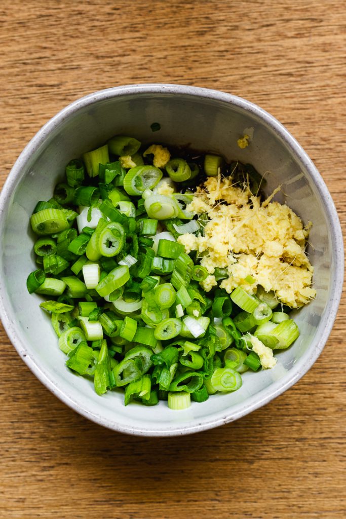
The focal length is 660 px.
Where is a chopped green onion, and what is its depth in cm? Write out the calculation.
Location: (103, 370)
Edge pixels: (101, 394), (105, 340)
Apparent span = √((105 − 101)² + (394 − 340)²) = 54 px
Real span ≈ 2.1 cm
Distance = focal length × real span / apparent span = 660 × 2.1 / 54 = 25.7 cm
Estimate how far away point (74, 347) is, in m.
0.261
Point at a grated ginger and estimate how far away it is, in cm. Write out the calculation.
Location: (252, 242)
Edge pixels: (195, 195), (315, 294)
Apparent span = √((315 − 195)² + (294 − 195)²) = 156 px
Real span ≈ 6.2 cm
Distance = focal length × real span / apparent span = 660 × 6.2 / 156 = 26.2 cm
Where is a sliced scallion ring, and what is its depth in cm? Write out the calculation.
Location: (142, 179)
Edge pixels: (124, 187), (160, 171)
Apparent span = √((160 − 124)² + (187 − 171)²) = 39 px
Real span ≈ 1.6 cm
Distance = focal length × real span / apparent span = 660 × 1.6 / 39 = 27.1 cm
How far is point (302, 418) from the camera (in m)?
0.292
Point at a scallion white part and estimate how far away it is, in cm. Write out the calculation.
Location: (127, 306)
Edge pixels: (113, 305), (141, 306)
Apparent span = √((141 − 113)² + (306 − 305)²) = 28 px
Real span ≈ 1.1 cm
Distance = focal length × real span / apparent span = 660 × 1.1 / 28 = 25.9 cm
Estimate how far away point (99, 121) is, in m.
0.256
